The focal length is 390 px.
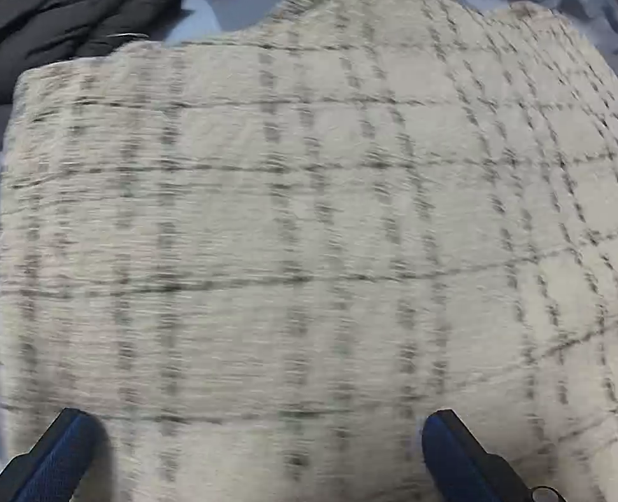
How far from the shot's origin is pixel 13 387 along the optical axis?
0.08m

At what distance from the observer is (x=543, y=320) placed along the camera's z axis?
0.12 metres

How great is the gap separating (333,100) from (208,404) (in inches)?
4.39

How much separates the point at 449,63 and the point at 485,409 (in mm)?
146

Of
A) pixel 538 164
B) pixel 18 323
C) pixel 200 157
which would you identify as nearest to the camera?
pixel 18 323

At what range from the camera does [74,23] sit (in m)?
0.17

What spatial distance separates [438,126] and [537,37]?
14.1 centimetres

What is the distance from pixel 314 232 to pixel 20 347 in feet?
0.31

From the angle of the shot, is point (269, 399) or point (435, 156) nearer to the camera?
point (269, 399)

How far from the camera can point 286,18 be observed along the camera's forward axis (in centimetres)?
15.9

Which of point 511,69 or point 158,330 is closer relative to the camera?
point 158,330

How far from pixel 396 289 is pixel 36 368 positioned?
0.11 meters

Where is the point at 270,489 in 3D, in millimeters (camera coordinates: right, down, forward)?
(-9, 61, 87)

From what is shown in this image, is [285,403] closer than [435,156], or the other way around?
[285,403]

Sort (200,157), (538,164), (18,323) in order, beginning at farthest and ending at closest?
1. (538,164)
2. (200,157)
3. (18,323)

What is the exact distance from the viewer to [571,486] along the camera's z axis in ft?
0.29

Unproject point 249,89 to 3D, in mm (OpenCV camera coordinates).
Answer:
(-20, -60, 134)

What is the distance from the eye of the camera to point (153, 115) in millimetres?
128

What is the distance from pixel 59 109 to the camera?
122 millimetres

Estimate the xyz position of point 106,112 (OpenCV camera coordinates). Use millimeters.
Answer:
(-72, -53, 125)

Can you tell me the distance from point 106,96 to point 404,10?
0.14 m

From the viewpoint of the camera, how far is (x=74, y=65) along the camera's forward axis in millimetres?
132

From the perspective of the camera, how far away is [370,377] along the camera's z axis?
0.10 metres
